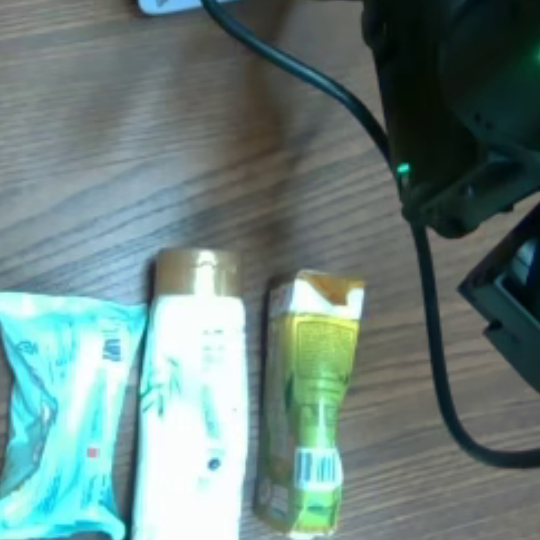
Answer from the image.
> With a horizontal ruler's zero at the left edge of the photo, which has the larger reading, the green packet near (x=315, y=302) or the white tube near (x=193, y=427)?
the green packet
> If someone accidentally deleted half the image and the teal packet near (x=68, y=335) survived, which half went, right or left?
right
